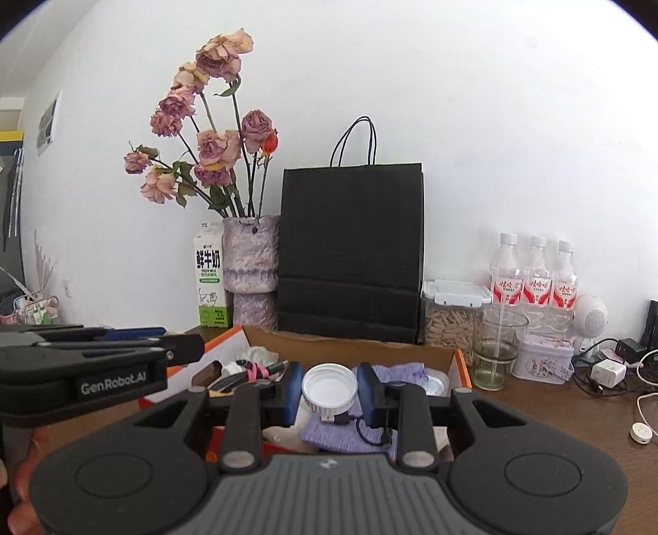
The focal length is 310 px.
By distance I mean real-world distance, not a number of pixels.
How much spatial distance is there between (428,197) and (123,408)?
0.62m

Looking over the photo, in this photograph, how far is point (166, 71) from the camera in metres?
0.66

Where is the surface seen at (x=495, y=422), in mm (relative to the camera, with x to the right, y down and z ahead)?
(46, 35, 71)

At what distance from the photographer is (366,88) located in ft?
1.70

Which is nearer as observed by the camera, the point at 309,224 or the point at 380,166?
the point at 380,166

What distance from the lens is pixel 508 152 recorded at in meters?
0.46

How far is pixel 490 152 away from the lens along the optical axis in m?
0.47

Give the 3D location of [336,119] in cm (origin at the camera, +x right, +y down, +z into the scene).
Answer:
(1.2, -36.5, 55.5)

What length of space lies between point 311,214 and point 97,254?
991mm

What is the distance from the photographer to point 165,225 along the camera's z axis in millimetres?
776

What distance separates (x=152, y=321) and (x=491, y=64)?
1.17m

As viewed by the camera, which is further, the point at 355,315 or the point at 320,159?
the point at 320,159

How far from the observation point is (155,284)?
33.20 inches

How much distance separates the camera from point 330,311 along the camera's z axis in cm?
53.6

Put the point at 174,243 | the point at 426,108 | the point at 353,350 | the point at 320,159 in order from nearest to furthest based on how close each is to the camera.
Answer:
1. the point at 353,350
2. the point at 426,108
3. the point at 320,159
4. the point at 174,243

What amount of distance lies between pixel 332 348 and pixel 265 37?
75.1cm

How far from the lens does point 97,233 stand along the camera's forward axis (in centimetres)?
92.6
